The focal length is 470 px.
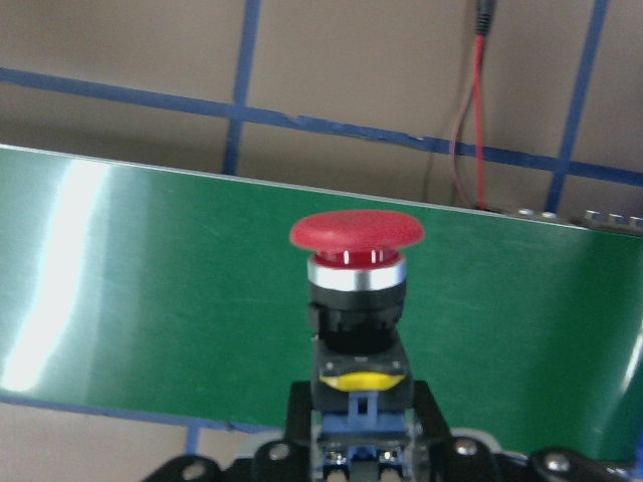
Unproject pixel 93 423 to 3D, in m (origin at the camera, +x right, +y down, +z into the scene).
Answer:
(-0.180, 0.143, 0.366)

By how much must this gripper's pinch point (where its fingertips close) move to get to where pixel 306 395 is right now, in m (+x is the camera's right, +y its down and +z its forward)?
(-0.017, -0.010, -0.015)

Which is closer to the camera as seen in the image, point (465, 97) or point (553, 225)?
point (553, 225)

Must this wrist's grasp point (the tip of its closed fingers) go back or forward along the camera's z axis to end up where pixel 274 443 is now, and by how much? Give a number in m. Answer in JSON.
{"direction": "back", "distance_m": 0.044}

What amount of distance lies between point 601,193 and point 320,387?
0.995ft

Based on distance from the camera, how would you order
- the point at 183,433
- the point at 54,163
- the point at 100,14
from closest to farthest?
1. the point at 54,163
2. the point at 100,14
3. the point at 183,433

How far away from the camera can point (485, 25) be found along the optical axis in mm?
316

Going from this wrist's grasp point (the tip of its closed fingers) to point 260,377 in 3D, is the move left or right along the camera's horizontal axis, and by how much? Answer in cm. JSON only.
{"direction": "left", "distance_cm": 5.0}

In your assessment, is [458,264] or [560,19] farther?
[560,19]

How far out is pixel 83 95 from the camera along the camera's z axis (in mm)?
319

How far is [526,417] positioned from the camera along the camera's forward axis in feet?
0.978

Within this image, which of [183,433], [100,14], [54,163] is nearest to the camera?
[54,163]

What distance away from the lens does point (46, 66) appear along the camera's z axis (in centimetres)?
31.4

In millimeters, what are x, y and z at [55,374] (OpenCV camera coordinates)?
(-162, 80, 281)

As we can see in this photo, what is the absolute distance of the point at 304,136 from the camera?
329 millimetres

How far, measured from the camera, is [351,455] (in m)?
0.130

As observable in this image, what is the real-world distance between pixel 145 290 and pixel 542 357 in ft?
0.808

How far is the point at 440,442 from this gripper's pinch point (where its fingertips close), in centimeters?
4.9

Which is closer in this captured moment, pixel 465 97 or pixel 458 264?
pixel 458 264

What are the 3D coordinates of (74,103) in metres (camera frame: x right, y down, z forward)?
(-0.170, -0.094, 0.319)

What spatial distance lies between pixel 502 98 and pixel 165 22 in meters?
0.237

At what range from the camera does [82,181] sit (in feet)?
0.862

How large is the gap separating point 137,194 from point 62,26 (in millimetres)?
142

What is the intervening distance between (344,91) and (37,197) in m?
0.202

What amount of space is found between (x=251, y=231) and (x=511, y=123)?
0.663ft

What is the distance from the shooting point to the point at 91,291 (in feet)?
0.902

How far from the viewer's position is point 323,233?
136mm
